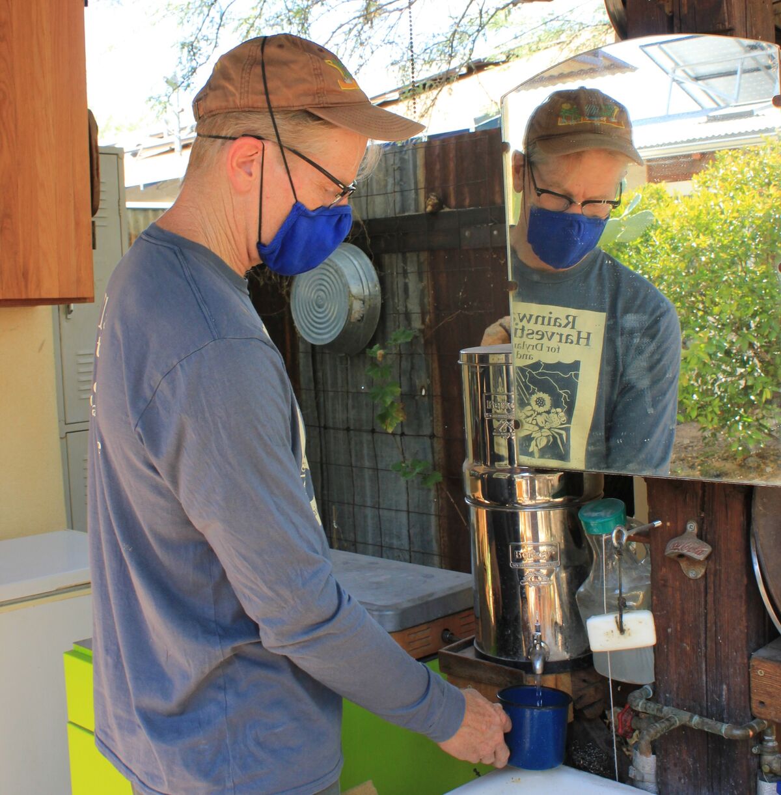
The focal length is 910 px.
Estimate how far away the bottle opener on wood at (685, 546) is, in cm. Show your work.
Opposite edges: (668, 541), (704, 575)
Real span: about 8.4 cm
Span in the image = sqrt((704 - 668)^2 + (575 - 541)^2) = 50 px
Distance from the camera = focal length * real span / span in the image = 910 * 8.4 / 50 = 152.9 cm
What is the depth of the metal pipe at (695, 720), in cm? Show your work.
Opposite edges: (629, 694), (760, 733)
Real span: about 23.3 cm
Span in the image = sqrt((760 - 629)^2 + (733 - 694)^2) = 137 px
Distance from the camera = focal length * real span / span in the image = 910 * 23.3 / 137 = 154.8 cm
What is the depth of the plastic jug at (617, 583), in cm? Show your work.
Opposite edges: (609, 498), (617, 681)
Real span: about 33.9 cm
Span in the image = sqrt((617 - 609)^2 + (681 - 498)^2) = 183 px
Distance from the camera = focal length * real span / span in the image = 910 * 33.9 / 183 = 168.6 cm
